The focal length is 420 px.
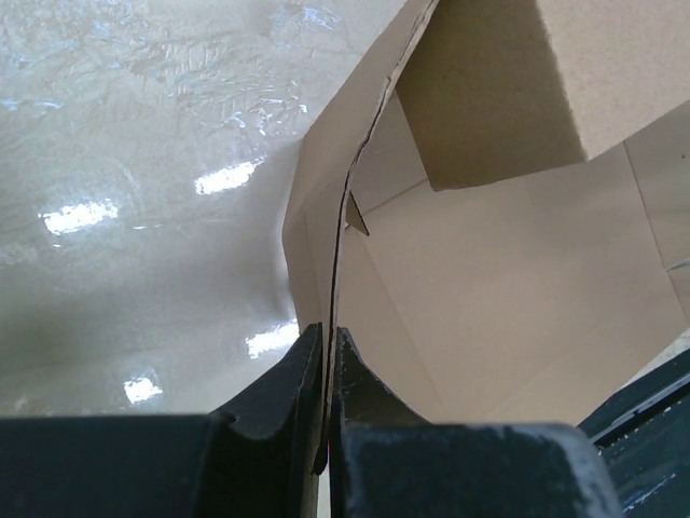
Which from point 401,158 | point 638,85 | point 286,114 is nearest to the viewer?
point 638,85

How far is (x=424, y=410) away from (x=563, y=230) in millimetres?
180

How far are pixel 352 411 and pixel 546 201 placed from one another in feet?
0.992

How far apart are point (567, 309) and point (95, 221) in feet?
1.117

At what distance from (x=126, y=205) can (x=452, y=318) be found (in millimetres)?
221

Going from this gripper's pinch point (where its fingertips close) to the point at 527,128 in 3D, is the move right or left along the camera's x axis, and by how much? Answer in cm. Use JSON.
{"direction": "right", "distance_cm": 6.1}

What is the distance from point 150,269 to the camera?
0.236 metres

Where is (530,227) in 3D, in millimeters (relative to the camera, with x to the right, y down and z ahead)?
(138, -27, 323)

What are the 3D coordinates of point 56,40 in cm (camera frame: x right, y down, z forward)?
(-15.2, -11.4, 21.4)

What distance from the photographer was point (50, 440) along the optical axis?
0.032 metres

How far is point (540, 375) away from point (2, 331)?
1.166 feet

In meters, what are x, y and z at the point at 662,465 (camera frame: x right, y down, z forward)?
(0.293, 0.191, 0.392)

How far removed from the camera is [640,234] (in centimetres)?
36.6

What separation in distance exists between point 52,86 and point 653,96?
10.36 inches

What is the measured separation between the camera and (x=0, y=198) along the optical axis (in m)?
0.211

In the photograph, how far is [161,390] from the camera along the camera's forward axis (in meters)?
0.242

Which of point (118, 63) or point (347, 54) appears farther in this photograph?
point (347, 54)

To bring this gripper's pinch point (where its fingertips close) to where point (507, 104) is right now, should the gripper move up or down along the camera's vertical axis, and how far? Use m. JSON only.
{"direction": "up", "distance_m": 0.073}

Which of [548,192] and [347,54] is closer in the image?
[347,54]

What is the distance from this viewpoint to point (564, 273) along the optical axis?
1.108ft

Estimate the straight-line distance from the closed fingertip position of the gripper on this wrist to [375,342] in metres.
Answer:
0.138

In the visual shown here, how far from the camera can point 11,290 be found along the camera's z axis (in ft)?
0.704

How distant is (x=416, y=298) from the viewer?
29.1 cm

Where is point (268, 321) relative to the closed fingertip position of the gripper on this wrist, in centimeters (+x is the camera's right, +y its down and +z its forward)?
(-4.3, 1.2, 11.3)

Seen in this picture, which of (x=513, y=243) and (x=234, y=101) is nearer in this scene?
(x=234, y=101)

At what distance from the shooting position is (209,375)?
251 mm

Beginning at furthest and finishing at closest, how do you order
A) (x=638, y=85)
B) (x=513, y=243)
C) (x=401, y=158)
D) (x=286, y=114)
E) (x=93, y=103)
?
(x=513, y=243) > (x=401, y=158) > (x=286, y=114) > (x=93, y=103) > (x=638, y=85)
